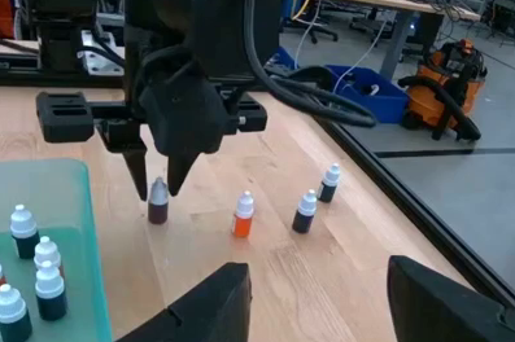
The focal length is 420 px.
(1) How far does the tray at pixel 57,187 sit to either side of the jaws?
Solution: Left by 20.3 cm.
